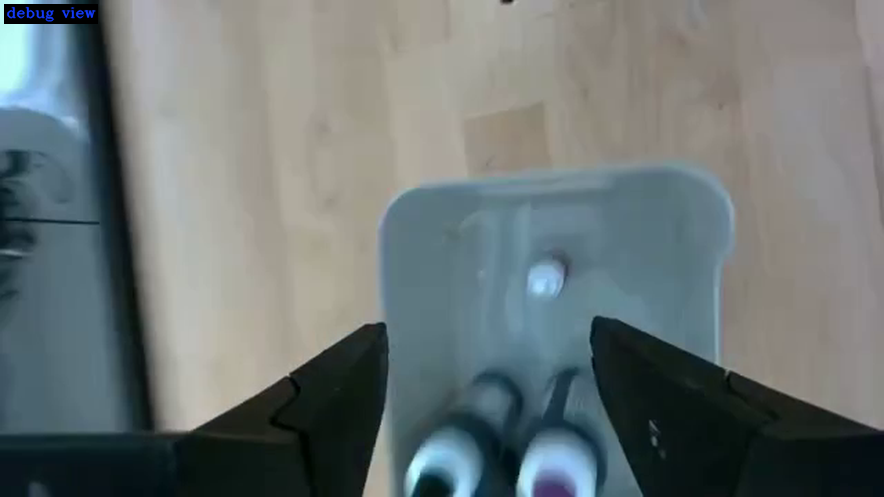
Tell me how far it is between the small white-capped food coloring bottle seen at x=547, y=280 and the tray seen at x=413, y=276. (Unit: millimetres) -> The 3D distance between the small white-capped food coloring bottle seen at x=547, y=280 and the tray seen at x=413, y=276 comes to 72 mm.
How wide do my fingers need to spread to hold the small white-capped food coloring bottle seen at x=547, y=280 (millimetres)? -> A gripper closing on the small white-capped food coloring bottle seen at x=547, y=280 needs an opening of about 21 mm.
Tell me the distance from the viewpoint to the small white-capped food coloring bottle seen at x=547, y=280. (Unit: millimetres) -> The estimated depth of the small white-capped food coloring bottle seen at x=547, y=280 from the camera is 240 mm.
